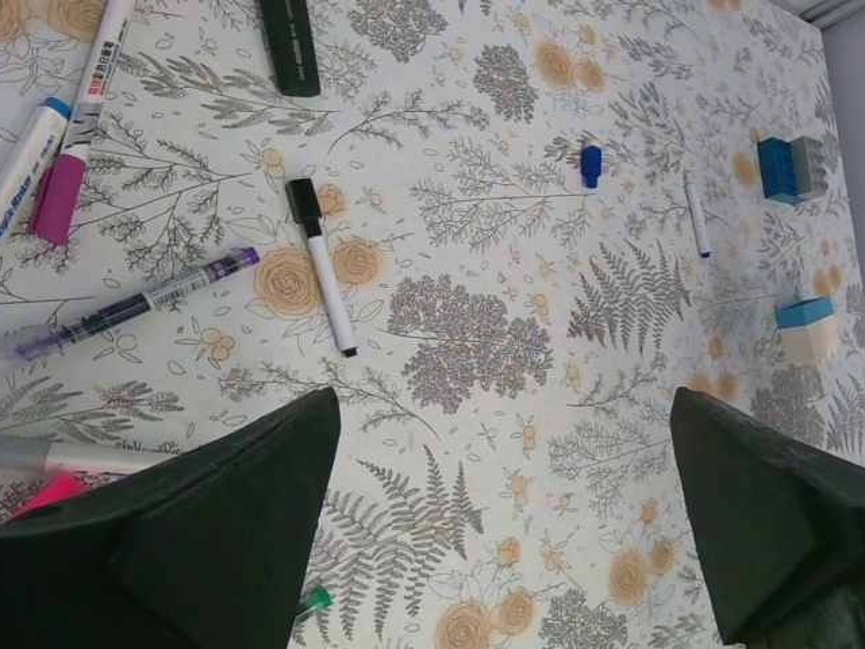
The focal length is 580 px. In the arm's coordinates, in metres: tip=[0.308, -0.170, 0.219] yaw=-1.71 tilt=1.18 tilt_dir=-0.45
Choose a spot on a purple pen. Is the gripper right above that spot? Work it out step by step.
Purple pen: pixel (129, 308)
Going straight down, the gripper lands at: (283, 429)
Offset right in the picture ≈ -0.078 m
Offset up in the picture ≈ 0.054 m
Picture right, in the arm's axes = (cos(yaw), sin(yaw)) = (cos(-1.71), sin(-1.71)) = (-0.139, -0.990)
Picture up, in the arm's axes = (-sin(yaw), cos(yaw)) = (0.990, -0.139)
Move = offset right * picture right + offset up * picture up = -0.078 * (-0.139, -0.990) + 0.054 * (0.990, -0.139) = (0.064, 0.070) m
New position = tip + move = (0.308, -0.170) + (0.064, 0.070) = (0.372, -0.100) m
Length of the move = sqrt(0.064^2 + 0.070^2) = 0.095 m
Lined up (within 0.02 m)? 0.095 >= 0.02, so no
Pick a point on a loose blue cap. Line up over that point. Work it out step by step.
Loose blue cap: pixel (592, 165)
Going straight down, the gripper lands at: (283, 429)
Offset right in the picture ≈ 0.219 m
Offset up in the picture ≈ 0.216 m
Picture right, in the arm's axes = (cos(yaw), sin(yaw)) = (cos(-1.71), sin(-1.71)) = (-0.139, -0.990)
Picture up, in the arm's axes = (-sin(yaw), cos(yaw)) = (0.990, -0.139)
Move = offset right * picture right + offset up * picture up = 0.219 * (-0.139, -0.990) + 0.216 * (0.990, -0.139) = (0.183, -0.247) m
New position = tip + move = (0.308, -0.170) + (0.183, -0.247) = (0.491, -0.417) m
Length of the move = sqrt(0.183^2 + (-0.247)^2) = 0.307 m
Lined up before moving (within 0.02 m)? 0.307 >= 0.02, so no
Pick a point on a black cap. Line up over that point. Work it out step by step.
Black cap: pixel (303, 203)
Going straight down, the gripper lands at: (283, 429)
Offset right in the picture ≈ -0.003 m
Offset up in the picture ≈ 0.125 m
Picture right, in the arm's axes = (cos(yaw), sin(yaw)) = (cos(-1.71), sin(-1.71)) = (-0.139, -0.990)
Picture up, in the arm's axes = (-sin(yaw), cos(yaw)) = (0.990, -0.139)
Move = offset right * picture right + offset up * picture up = -0.003 * (-0.139, -0.990) + 0.125 * (0.990, -0.139) = (0.124, -0.014) m
New position = tip + move = (0.308, -0.170) + (0.124, -0.014) = (0.432, -0.184) m
Length of the move = sqrt(0.124^2 + (-0.014)^2) = 0.125 m
Lined up before moving (within 0.02 m)? 0.125 >= 0.02, so no
